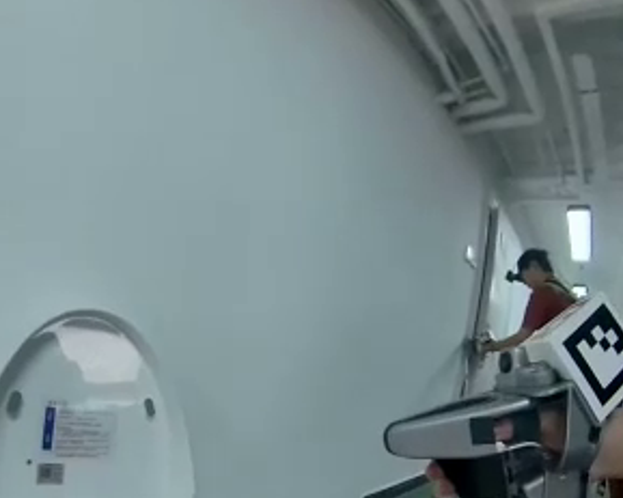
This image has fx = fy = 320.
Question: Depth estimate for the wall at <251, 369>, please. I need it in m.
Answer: 0.840 m

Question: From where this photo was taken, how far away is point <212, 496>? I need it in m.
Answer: 0.695 m

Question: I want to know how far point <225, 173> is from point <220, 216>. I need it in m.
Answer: 0.116 m

